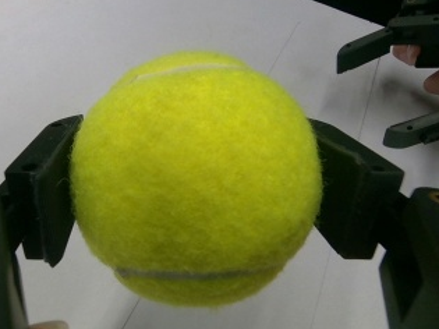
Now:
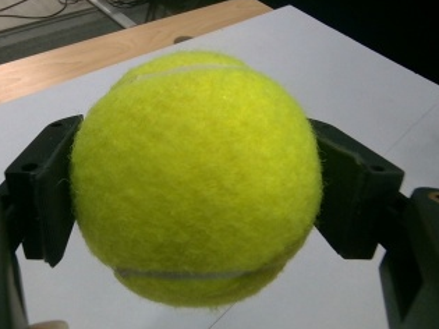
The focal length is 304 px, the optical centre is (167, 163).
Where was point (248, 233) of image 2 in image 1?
moved
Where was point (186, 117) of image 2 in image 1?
moved
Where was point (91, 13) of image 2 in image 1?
out of view
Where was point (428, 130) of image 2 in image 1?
[296, 59]
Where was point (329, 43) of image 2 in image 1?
out of view
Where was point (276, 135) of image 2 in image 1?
moved
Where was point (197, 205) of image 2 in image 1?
moved
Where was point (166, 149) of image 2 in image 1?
moved
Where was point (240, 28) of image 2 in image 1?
out of view
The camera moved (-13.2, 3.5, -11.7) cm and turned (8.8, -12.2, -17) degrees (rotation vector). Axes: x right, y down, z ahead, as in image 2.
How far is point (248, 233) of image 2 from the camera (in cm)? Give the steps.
Same point in image 1: it moved, so can't triangulate
Depth ≈ 6.9 cm
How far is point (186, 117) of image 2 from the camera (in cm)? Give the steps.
Same point in image 1: it moved, so can't triangulate
Depth ≈ 6.8 cm
